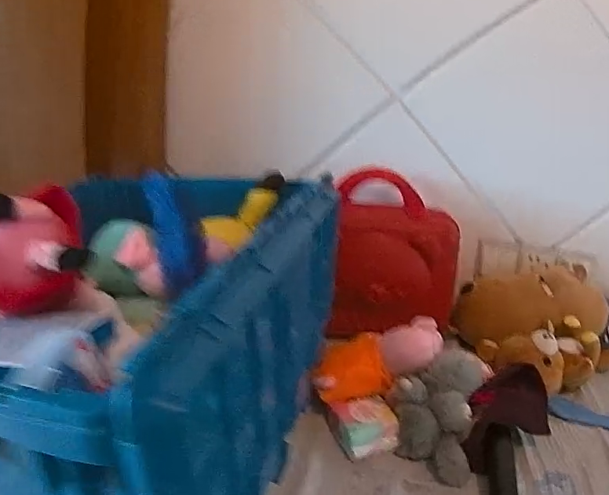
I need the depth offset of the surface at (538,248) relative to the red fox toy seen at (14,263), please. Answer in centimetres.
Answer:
The front-to-back separation from the red fox toy seen at (14,263) back to the surface at (538,248) is 54.6 cm.
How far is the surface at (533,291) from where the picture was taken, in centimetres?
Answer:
Along the camera's viewing axis, the surface at (533,291) is 76.5 cm out.
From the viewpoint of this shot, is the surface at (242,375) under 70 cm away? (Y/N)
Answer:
Y.
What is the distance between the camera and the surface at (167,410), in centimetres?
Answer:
The surface at (167,410) appears at a camera distance of 20.7 cm.
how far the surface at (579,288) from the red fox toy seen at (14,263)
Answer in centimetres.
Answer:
distance from the surface at (579,288) to the red fox toy seen at (14,263) is roughly 82.3 cm
